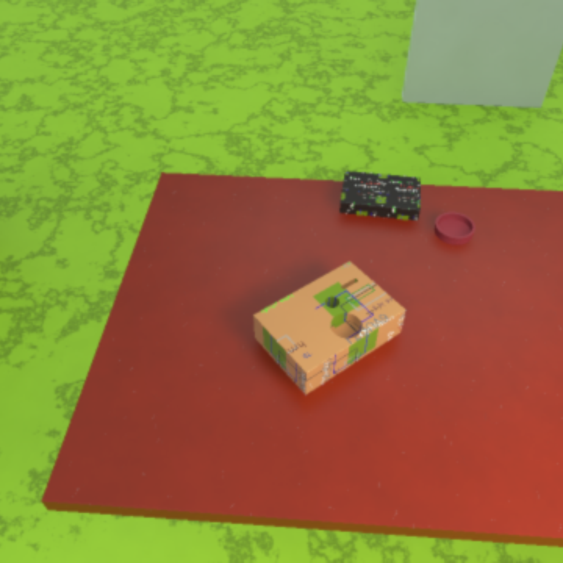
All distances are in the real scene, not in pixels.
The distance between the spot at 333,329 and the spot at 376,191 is 31.2 cm.
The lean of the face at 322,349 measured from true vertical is 89 deg.
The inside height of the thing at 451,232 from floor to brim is 1.1 cm.
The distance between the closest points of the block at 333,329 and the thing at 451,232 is 18.2 cm.
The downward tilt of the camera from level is 47 deg.
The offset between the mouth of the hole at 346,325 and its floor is 1.8 cm.
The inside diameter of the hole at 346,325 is 4.2 cm.
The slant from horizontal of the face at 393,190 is 0 deg.
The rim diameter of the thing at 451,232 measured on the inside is 5.5 cm.
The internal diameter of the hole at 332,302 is 2.0 cm.
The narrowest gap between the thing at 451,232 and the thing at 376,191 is 2.8 cm.
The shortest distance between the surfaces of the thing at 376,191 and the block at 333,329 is 15.9 cm.
